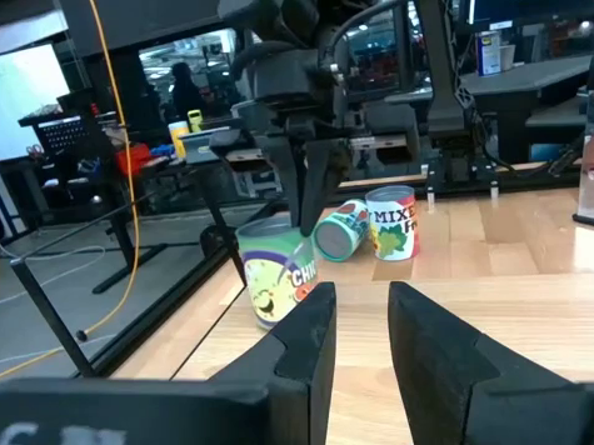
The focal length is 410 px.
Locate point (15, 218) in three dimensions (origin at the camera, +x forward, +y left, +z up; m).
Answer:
(4.172, 2.785, 0.042)

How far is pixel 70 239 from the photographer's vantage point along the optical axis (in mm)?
4037

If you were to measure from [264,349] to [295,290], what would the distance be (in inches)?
11.26

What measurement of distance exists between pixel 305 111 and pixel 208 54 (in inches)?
140.81

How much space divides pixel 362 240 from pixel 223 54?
11.184ft

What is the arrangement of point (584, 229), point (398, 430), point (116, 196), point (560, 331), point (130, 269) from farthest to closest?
point (130, 269) > point (116, 196) > point (584, 229) > point (560, 331) > point (398, 430)

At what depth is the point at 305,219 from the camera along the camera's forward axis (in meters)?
0.34

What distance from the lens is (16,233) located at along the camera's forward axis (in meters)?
4.21

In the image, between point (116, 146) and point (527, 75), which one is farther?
point (116, 146)

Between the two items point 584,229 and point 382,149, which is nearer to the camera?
point 382,149

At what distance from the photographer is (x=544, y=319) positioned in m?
0.29

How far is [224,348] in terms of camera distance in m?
0.35

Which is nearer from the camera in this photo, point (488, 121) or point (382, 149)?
point (382, 149)

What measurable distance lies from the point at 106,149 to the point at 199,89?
155.3 cm

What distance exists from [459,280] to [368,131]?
16.3cm

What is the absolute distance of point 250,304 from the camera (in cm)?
40.5

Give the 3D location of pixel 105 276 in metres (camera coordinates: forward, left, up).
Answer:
(3.122, 1.431, -0.410)

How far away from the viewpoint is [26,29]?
3.67m

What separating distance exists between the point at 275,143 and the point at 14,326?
2.98m

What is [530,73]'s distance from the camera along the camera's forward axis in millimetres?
1115

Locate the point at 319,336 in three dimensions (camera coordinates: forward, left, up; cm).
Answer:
(7.3, -0.4, -2.1)

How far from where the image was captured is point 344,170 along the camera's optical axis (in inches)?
13.83

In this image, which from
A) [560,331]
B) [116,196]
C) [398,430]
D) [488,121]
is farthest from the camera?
[116,196]
